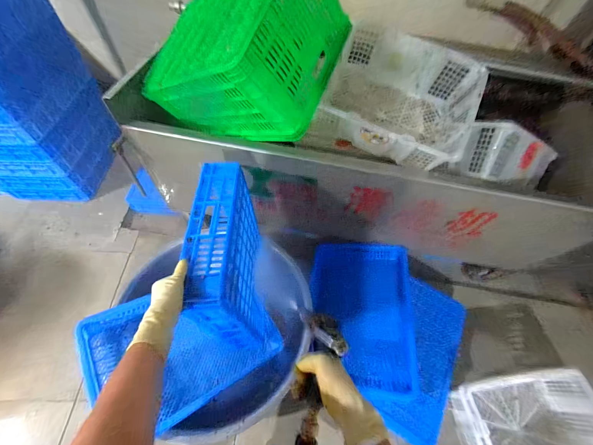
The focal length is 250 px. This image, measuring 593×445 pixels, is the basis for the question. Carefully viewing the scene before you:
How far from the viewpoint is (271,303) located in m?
1.016

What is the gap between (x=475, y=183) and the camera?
83.2cm

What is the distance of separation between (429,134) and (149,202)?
1.324 metres

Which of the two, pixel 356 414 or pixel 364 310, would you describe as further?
pixel 364 310

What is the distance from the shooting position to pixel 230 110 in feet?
2.346

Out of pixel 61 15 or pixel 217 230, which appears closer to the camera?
pixel 217 230

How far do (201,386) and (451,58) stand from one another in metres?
1.320

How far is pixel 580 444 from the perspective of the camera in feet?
2.870

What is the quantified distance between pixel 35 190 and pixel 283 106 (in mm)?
1410

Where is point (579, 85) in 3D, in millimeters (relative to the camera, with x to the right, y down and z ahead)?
(1187, -574, 1055)

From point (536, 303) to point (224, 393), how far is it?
4.814 feet

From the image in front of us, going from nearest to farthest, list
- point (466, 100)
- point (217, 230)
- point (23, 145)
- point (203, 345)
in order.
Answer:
1. point (217, 230)
2. point (466, 100)
3. point (203, 345)
4. point (23, 145)

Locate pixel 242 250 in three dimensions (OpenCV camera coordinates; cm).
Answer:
(-14.2, 7.5, 66.8)

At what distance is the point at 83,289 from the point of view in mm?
1169

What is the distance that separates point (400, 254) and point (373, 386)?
1.688 ft

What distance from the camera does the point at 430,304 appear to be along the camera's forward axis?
3.385 ft

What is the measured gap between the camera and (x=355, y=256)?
45.21 inches

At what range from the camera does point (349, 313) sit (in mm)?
1086

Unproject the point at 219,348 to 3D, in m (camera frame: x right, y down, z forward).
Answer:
(-0.277, 0.453, 0.900)

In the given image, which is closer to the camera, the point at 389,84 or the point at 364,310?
the point at 389,84

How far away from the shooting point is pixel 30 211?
1241mm

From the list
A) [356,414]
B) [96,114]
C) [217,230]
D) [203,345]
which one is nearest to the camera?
[356,414]

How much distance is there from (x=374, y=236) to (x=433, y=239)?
228mm
